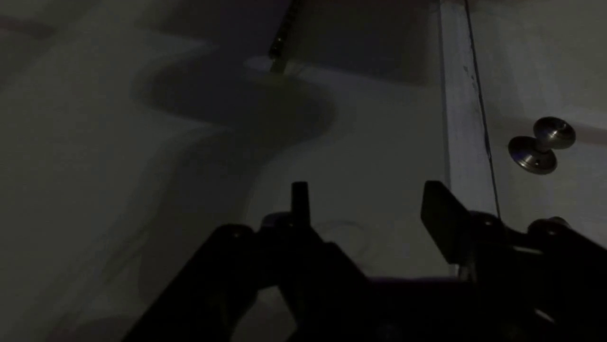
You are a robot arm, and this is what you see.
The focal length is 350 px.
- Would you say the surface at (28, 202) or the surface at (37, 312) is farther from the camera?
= surface at (28, 202)
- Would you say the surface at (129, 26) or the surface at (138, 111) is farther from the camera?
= surface at (129, 26)
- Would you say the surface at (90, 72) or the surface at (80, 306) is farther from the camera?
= surface at (90, 72)
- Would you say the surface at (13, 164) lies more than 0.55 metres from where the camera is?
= no
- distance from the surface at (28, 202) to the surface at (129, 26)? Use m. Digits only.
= 0.324
